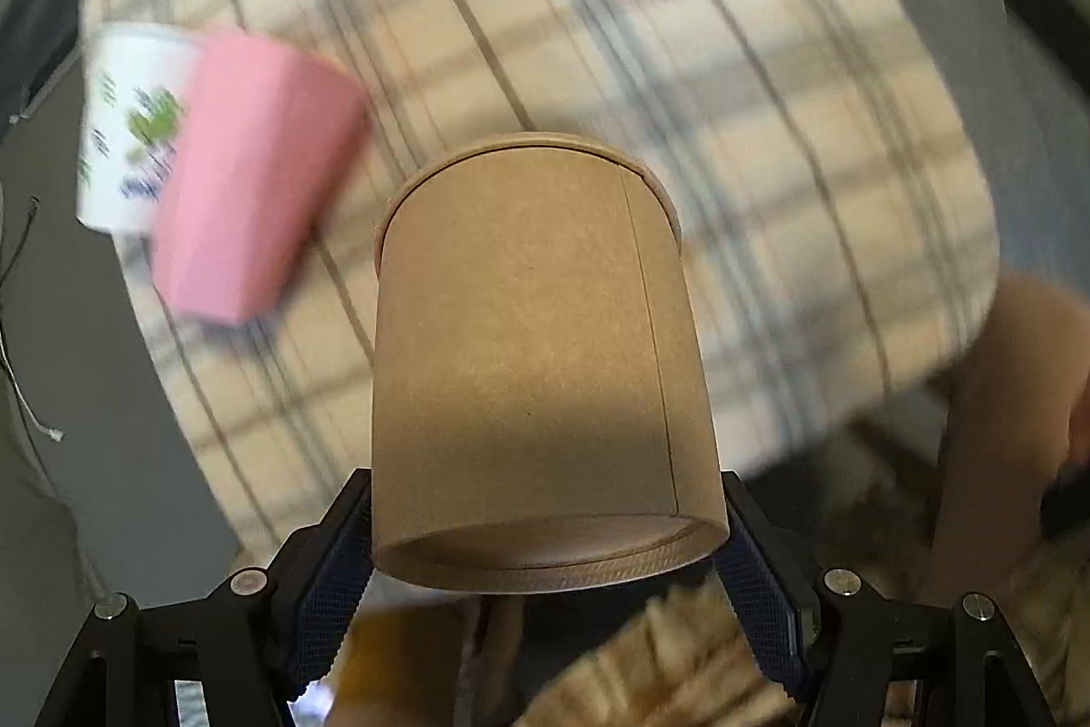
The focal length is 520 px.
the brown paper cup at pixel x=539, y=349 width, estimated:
0.07 meters
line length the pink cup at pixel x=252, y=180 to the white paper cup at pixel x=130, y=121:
0.07 meters
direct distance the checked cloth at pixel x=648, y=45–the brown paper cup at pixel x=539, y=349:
0.14 meters
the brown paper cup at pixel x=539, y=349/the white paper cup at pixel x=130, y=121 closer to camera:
the brown paper cup
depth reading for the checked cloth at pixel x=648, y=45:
0.17 meters
